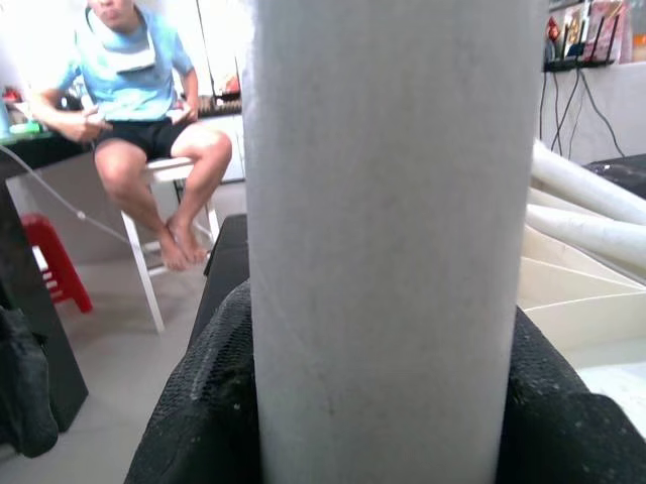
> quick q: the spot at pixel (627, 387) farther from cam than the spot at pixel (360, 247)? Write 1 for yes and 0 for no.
1
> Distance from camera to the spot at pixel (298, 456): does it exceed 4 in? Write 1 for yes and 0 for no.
0
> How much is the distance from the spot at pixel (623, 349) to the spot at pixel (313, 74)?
about 10.2 in
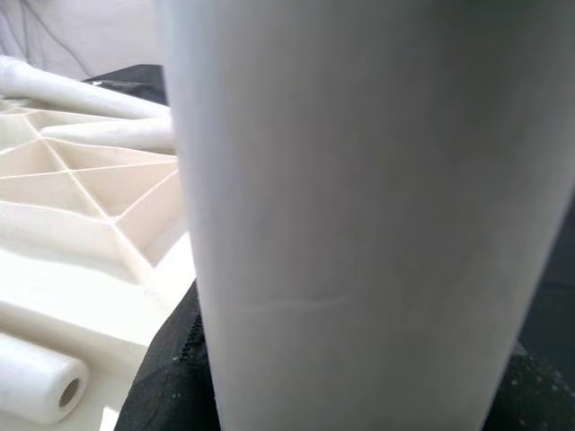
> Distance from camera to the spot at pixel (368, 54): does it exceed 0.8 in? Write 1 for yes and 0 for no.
1
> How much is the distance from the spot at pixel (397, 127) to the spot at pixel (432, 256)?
about 0.8 in
